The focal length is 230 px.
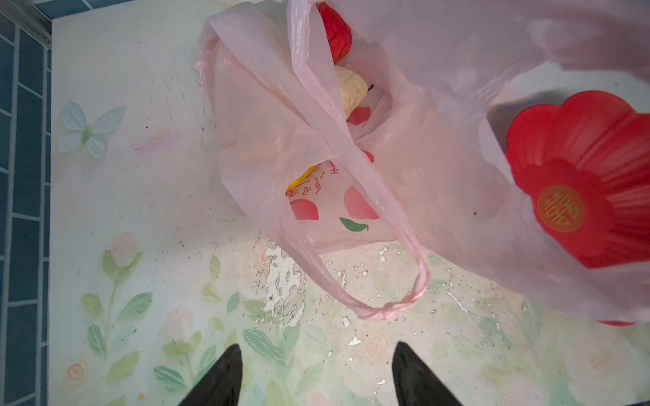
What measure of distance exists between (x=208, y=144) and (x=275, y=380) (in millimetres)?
332

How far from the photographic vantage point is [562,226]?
0.308 meters

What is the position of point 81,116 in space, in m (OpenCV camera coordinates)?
(-0.388, -0.164, 0.376)

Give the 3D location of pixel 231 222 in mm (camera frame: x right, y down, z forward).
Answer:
(-124, 1, 333)

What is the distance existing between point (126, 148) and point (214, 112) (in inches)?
5.82

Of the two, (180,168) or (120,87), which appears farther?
(120,87)

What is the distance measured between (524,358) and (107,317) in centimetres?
56.1

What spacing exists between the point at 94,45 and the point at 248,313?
0.509 m

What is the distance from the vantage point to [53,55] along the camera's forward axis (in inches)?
15.69

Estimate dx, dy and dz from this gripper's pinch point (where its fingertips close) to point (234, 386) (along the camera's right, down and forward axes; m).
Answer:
(-0.029, 0.004, -0.012)

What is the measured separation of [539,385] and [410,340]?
163 mm

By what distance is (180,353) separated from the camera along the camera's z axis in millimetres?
307

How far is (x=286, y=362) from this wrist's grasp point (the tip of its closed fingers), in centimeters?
24.0

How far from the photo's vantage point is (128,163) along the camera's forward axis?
35.8cm

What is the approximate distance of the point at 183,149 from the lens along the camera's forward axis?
0.356 metres

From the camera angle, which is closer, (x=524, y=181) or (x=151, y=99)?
(x=524, y=181)

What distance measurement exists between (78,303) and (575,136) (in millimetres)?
717

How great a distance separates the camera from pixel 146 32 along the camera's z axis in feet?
1.302

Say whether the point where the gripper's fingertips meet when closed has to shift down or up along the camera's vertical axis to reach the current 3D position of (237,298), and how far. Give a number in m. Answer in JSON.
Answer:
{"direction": "down", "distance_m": 0.047}

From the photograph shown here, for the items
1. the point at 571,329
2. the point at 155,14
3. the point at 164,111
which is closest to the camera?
the point at 571,329

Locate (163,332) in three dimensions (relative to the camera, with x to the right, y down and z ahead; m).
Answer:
(-0.210, 0.140, 0.313)

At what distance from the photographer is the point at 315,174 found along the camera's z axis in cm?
33.7

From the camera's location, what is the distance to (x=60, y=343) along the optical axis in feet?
1.044

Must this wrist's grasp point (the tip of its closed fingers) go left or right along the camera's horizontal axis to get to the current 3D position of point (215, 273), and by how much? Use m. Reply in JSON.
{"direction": "left", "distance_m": 0.142}

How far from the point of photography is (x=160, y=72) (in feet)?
1.253

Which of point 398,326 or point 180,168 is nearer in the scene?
point 398,326

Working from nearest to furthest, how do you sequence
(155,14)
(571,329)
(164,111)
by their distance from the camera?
(571,329) < (164,111) < (155,14)
